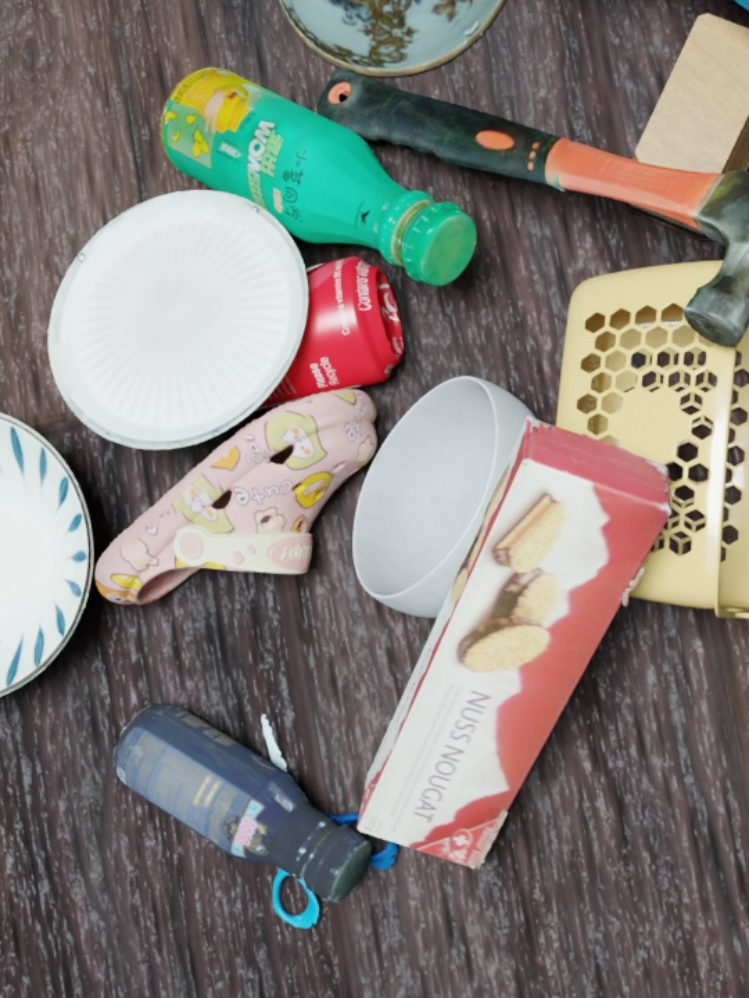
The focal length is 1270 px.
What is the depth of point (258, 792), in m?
0.709
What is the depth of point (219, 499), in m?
0.700
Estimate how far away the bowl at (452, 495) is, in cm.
70.9
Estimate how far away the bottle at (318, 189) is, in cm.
73.0
